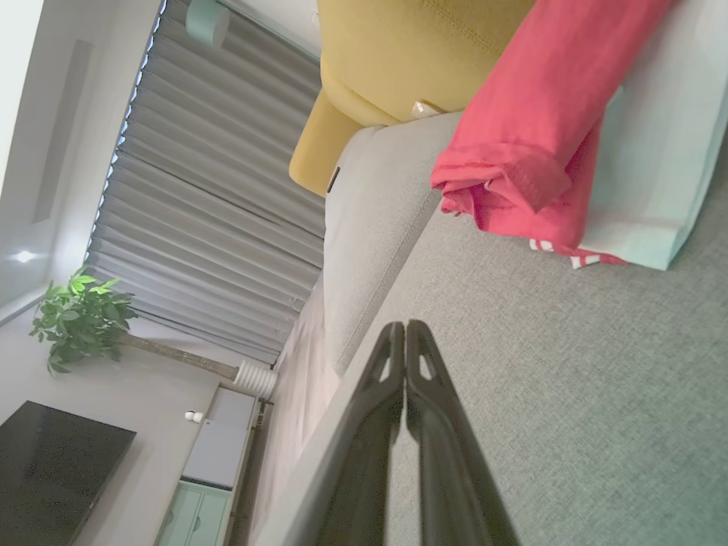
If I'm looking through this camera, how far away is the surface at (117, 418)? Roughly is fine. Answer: 2849 millimeters or so.
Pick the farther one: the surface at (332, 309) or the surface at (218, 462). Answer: The surface at (218, 462) is farther.
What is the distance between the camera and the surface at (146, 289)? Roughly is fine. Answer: 3980 millimeters, roughly.
